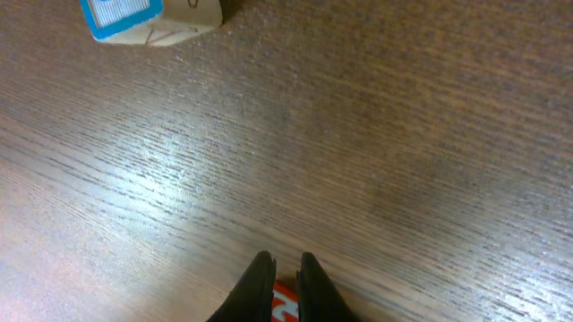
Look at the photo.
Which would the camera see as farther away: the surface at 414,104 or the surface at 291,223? The surface at 291,223 is the more distant one.
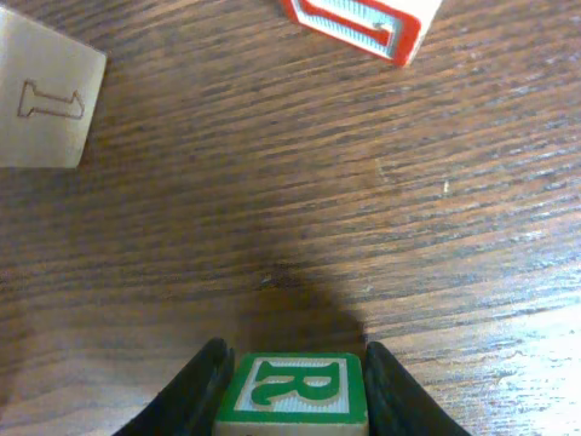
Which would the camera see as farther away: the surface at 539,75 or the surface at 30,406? The surface at 30,406 is the more distant one.
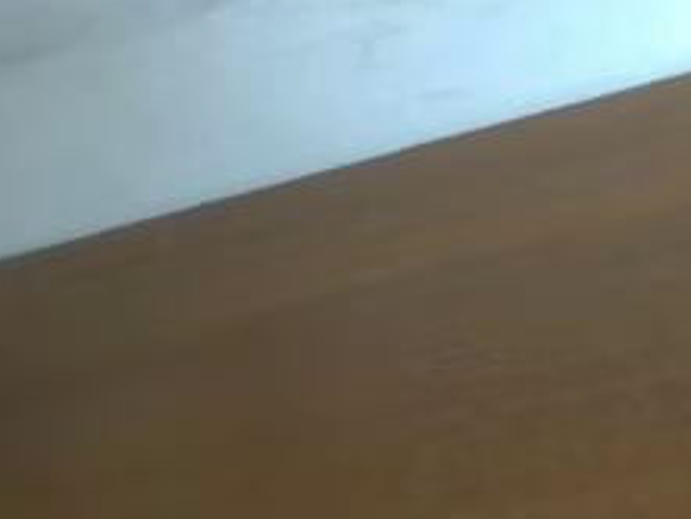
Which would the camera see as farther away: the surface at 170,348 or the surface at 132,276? The surface at 132,276 is the more distant one.
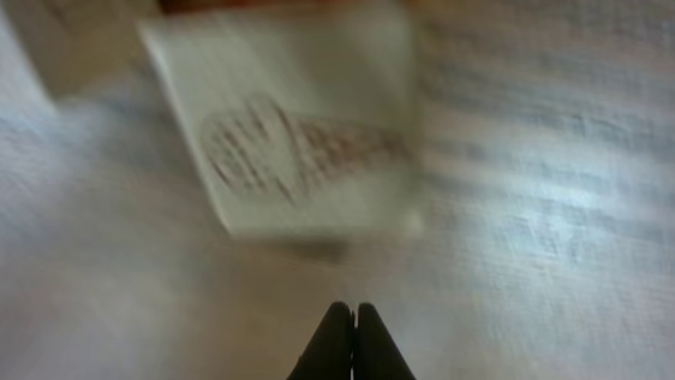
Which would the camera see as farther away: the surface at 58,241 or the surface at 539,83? The surface at 58,241 is the more distant one.
